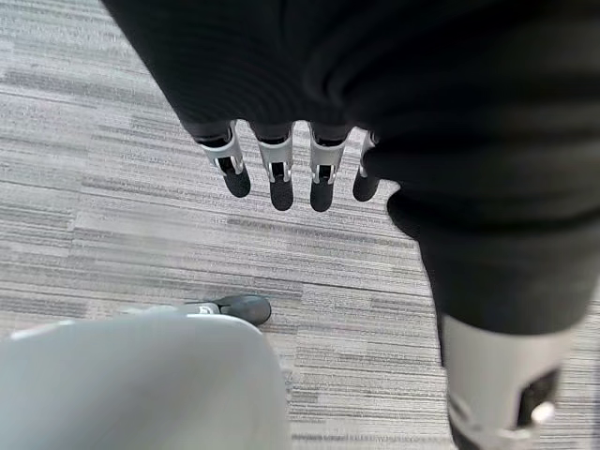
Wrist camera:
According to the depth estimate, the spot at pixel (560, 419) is 27.1 in from the camera.
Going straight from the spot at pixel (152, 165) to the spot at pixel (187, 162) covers 2.4 in.
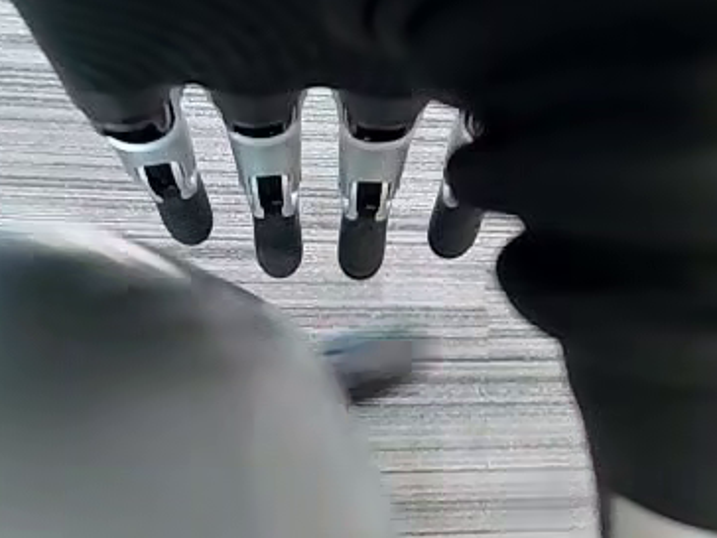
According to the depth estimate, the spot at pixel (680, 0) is 1.9 in from the camera.
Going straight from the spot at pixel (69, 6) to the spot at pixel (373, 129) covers 2.8 in.
